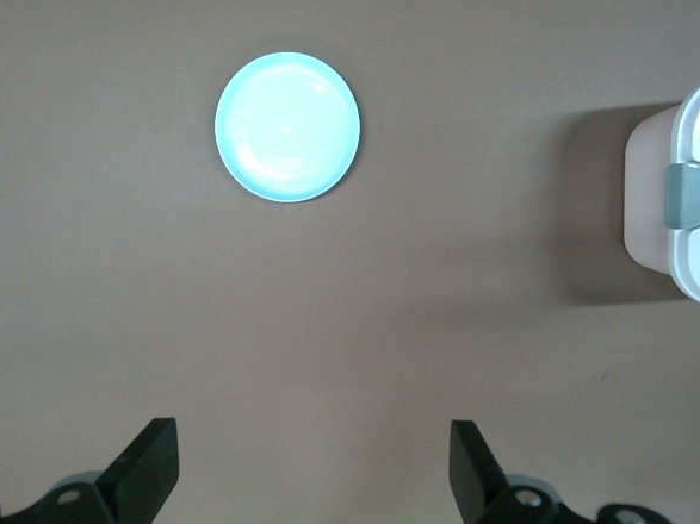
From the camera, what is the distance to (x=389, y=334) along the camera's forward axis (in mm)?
644

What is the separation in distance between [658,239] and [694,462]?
1.230 feet

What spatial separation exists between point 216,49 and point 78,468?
2.105 ft

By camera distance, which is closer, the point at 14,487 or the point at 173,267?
the point at 173,267

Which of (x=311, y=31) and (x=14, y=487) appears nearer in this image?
(x=311, y=31)

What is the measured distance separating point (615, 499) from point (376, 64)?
0.704m

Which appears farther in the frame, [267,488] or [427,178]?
[267,488]

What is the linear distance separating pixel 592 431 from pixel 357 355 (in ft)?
1.165

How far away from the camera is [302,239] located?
629mm

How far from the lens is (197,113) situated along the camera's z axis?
609mm

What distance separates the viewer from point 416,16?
587 millimetres

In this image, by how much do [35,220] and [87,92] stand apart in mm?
192

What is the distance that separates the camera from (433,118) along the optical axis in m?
0.604

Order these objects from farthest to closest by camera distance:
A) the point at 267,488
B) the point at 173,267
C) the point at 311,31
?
1. the point at 267,488
2. the point at 173,267
3. the point at 311,31

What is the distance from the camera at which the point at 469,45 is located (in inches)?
23.27

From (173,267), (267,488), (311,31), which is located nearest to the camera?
(311,31)

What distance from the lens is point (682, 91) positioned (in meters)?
0.593

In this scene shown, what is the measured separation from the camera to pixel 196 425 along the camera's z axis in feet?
2.192

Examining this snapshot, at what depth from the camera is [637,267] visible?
0.625m

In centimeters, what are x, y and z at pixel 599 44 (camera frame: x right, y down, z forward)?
(31.4, -27.4, 58.8)

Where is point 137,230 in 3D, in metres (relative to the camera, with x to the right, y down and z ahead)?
(-0.293, -0.043, 0.631)

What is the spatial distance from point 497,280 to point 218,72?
462 mm

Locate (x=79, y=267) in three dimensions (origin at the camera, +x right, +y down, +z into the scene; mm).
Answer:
(-380, 8, 639)
